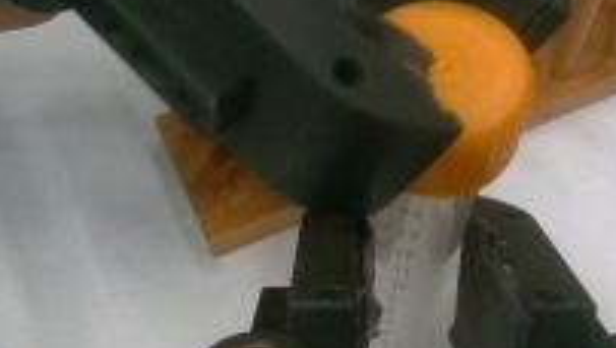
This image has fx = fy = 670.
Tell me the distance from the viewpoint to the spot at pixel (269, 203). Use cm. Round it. 25
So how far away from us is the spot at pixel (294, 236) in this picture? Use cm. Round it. 26
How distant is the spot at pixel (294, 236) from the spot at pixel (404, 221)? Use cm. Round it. 18
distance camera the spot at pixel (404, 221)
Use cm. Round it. 8
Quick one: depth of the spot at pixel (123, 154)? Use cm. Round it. 29
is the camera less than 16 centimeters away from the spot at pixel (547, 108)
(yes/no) no
